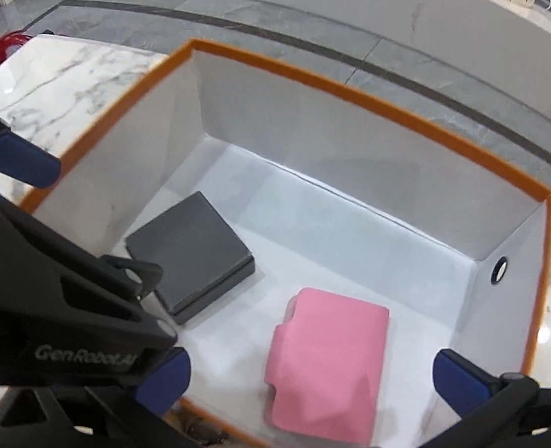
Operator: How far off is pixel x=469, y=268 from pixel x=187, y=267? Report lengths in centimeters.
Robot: 24 centimeters.
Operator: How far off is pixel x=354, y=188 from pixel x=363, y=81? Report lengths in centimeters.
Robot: 112 centimeters.
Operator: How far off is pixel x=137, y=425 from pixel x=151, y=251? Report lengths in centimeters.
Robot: 21 centimeters.
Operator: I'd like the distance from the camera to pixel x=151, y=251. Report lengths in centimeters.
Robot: 27 centimeters.
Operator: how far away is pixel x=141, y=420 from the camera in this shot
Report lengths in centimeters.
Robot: 7 centimeters.
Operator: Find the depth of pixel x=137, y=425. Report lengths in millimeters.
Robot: 64 millimeters.
